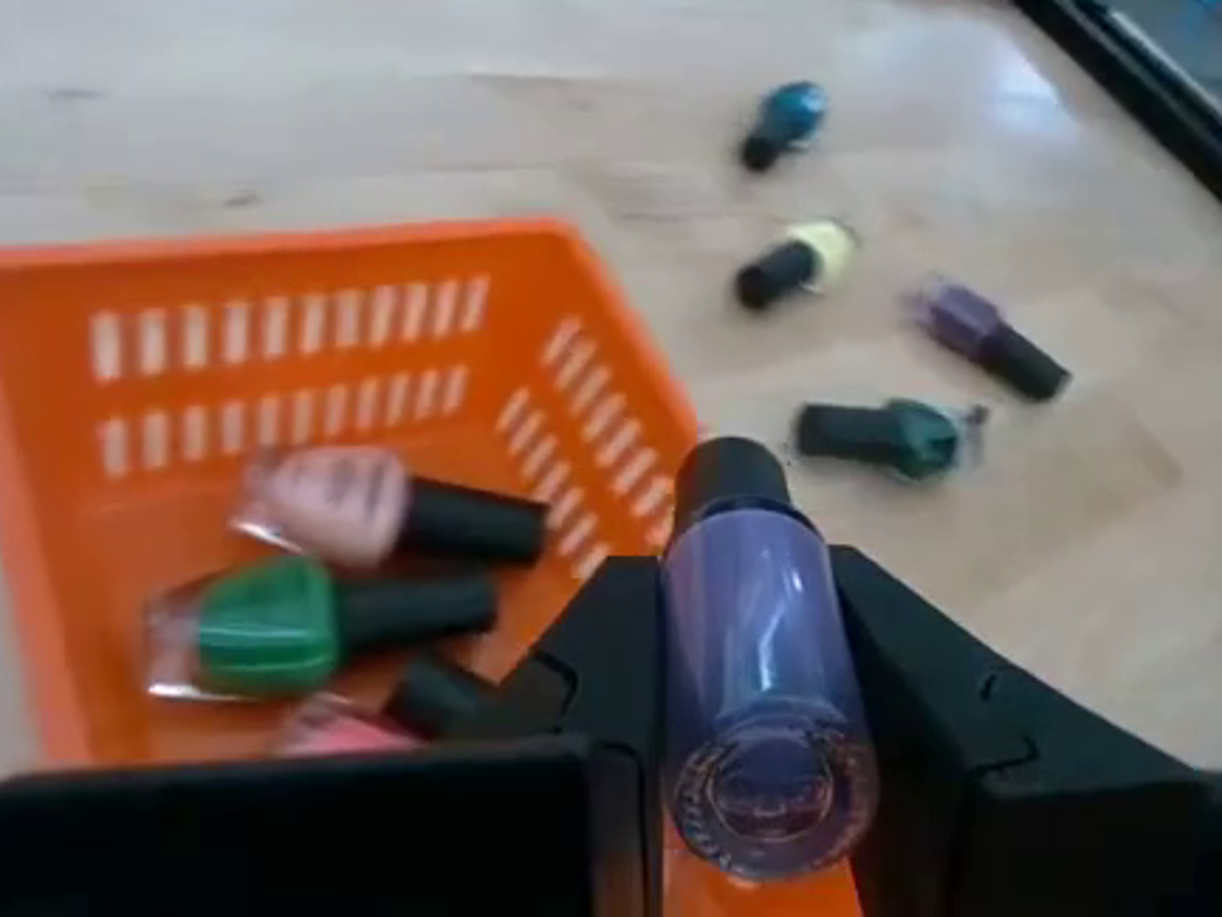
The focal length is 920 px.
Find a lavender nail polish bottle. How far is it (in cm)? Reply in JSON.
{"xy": [754, 650], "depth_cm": 7.8}
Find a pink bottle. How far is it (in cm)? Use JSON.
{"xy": [351, 506], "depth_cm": 18.2}
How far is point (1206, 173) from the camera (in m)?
0.58
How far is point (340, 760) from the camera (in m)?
0.04
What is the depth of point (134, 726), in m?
0.16
